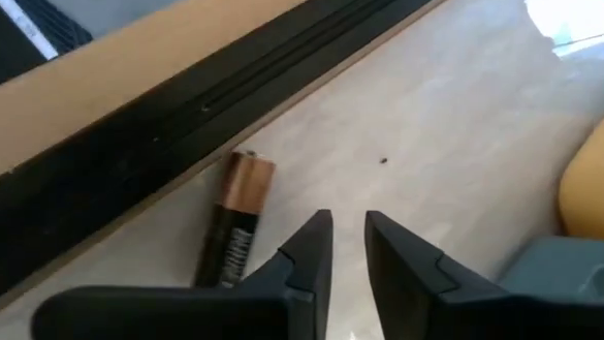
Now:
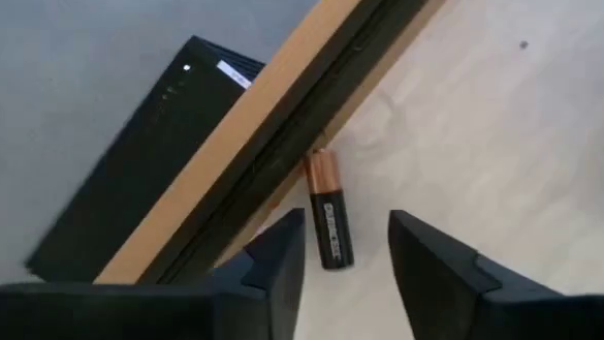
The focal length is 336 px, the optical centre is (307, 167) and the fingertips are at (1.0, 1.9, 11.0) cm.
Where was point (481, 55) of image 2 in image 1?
[345, 158]
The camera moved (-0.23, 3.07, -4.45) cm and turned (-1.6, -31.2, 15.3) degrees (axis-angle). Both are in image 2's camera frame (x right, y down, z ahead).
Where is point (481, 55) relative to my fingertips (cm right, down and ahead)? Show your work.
In image 1: (345, 158)
Lens distortion: small
With the camera's turn undone = (345, 158) rotated by (1.6, 31.2, -15.3) degrees = (557, 104)
Parallax in x = 557 - 481 = 76 px
Pixels from centre = 557 - 307 = 250 px
Depth = (focal length * move right - pixels from centre * move ahead) / parallax = (336 * (-0.23) - 250 * (-4.45)) / 76 = (-77.28 - (-1112.5)) / 76 = 1035.22 / 76 = 13.6 cm
Right of the camera = (x - centre x) * depth / focal length = (481 - 307) * 13.6 / 336 = 7.0 cm
Down from the camera = (y - centre y) * depth / focal length = (55 - 167) * 13.6 / 336 = -4.5 cm
From the fingertips = (right, down, depth) - fingertips = (7.0, -4.5, 13.6) - (1.0, 1.9, 11.0) = (6.0, -6.4, 2.6) cm
Between the fingers? no
